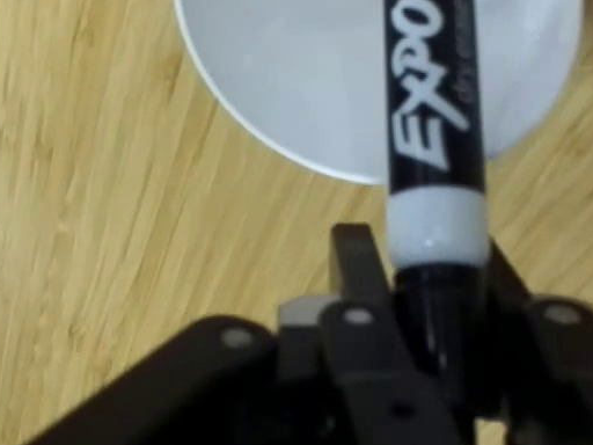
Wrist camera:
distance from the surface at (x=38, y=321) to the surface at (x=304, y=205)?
16.4 centimeters
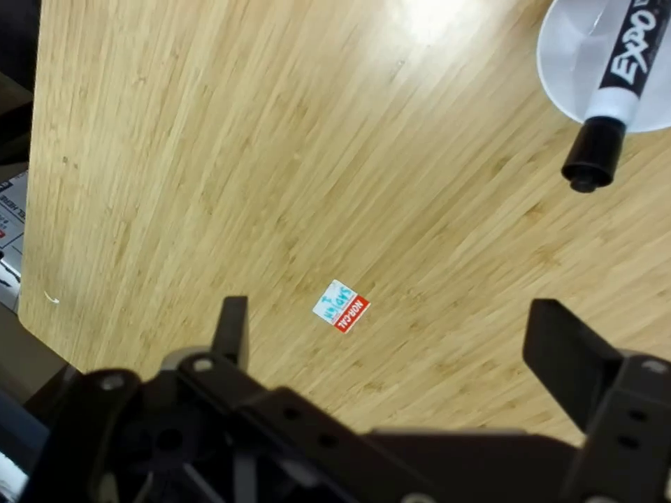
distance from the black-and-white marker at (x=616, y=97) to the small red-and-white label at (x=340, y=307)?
29.0 centimeters
